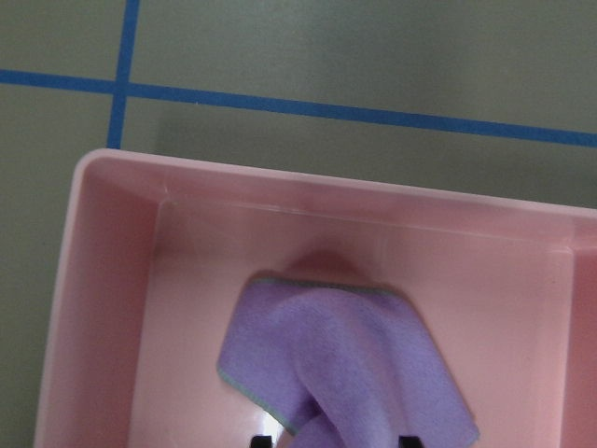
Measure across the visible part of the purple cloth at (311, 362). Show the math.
Physical size ≈ 15.2 cm
Edges: (218, 362), (443, 362)
Apparent size = 443 − 218 = 225 px
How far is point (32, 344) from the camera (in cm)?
30.8
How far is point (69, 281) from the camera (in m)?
0.213
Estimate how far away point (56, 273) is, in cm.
31.1
